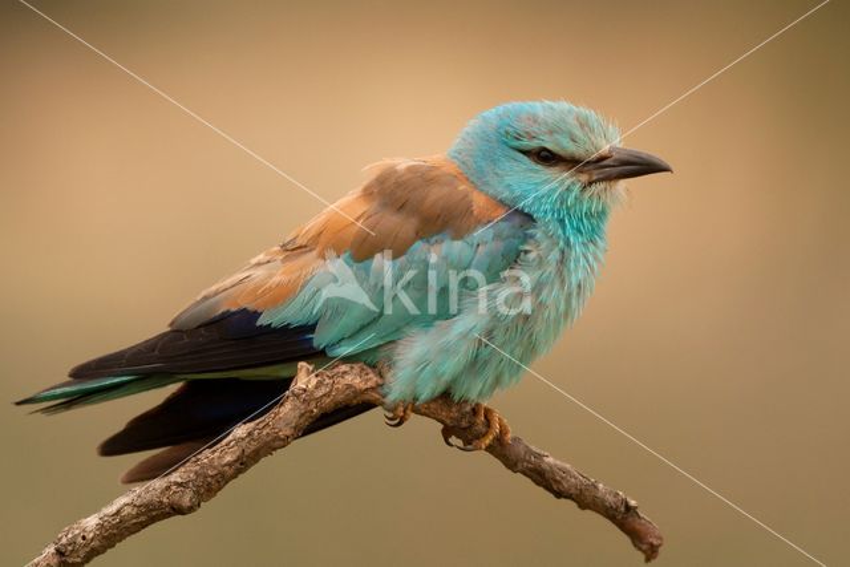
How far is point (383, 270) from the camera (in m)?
5.607
